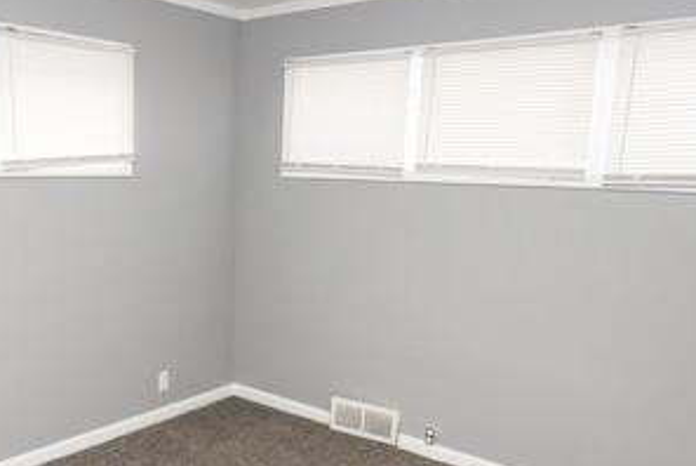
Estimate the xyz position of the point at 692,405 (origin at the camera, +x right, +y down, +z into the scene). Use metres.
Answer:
(1.40, 0.75, 3.11)

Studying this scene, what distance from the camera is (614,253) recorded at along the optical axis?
3.23 metres

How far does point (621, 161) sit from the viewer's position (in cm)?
322

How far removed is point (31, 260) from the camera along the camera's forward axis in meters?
2.96

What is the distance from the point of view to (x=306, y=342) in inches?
160

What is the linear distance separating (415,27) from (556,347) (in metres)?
1.75

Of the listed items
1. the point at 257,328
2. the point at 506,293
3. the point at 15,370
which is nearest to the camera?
the point at 15,370

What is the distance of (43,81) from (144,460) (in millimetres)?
2023

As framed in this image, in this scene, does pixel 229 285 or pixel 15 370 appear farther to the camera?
pixel 229 285

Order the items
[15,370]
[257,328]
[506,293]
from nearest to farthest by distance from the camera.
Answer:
1. [15,370]
2. [506,293]
3. [257,328]

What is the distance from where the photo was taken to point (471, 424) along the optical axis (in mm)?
3586

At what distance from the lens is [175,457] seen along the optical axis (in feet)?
11.0

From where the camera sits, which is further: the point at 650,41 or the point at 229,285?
the point at 229,285

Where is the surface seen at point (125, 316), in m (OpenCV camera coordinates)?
(-1.27, 0.47, 3.51)

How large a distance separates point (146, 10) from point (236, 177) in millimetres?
1159

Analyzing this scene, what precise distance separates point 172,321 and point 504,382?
187 centimetres

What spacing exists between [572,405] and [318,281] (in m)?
1.48

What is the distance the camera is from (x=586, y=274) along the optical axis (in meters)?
3.29

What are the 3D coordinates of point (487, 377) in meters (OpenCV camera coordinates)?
(0.67, 0.75, 3.54)

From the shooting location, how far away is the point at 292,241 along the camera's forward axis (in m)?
4.06

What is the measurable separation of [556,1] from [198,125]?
1915 mm

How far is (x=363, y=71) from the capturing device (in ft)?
12.5

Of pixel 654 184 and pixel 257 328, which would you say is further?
pixel 257 328
